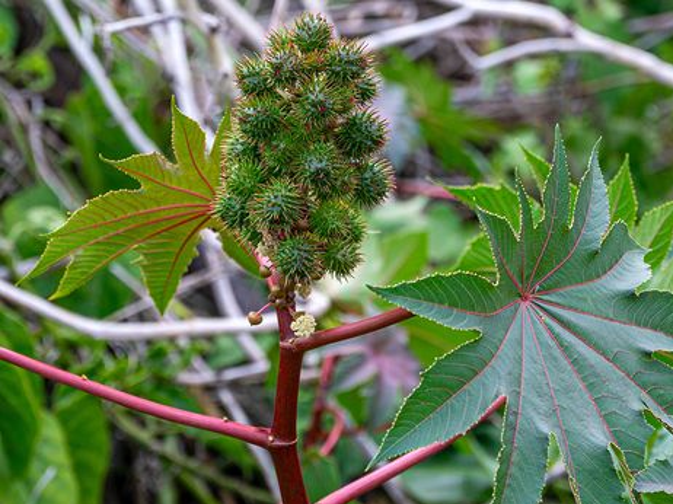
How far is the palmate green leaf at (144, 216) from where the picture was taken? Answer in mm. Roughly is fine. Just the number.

916

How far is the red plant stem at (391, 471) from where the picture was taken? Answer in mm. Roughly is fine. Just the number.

873

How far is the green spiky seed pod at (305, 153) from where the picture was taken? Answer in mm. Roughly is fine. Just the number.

828

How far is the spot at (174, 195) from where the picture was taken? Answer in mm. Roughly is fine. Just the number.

913

